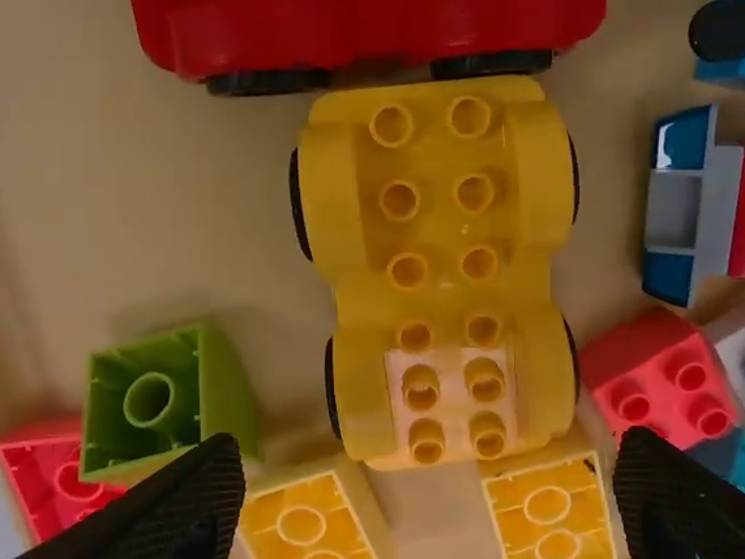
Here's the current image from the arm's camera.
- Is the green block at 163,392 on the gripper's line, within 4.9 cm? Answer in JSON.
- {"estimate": false}
